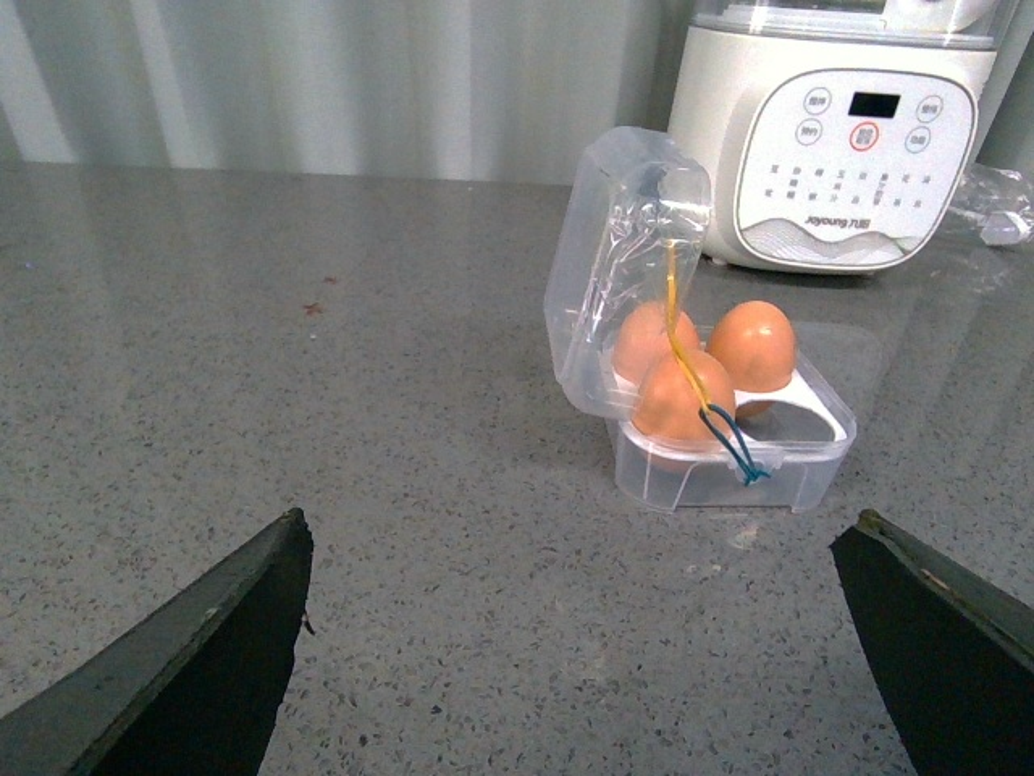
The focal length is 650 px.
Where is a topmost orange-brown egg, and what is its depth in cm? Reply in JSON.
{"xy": [752, 340], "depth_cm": 28.8}
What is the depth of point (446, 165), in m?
0.71
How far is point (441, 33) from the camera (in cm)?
64.9
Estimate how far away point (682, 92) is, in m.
0.52
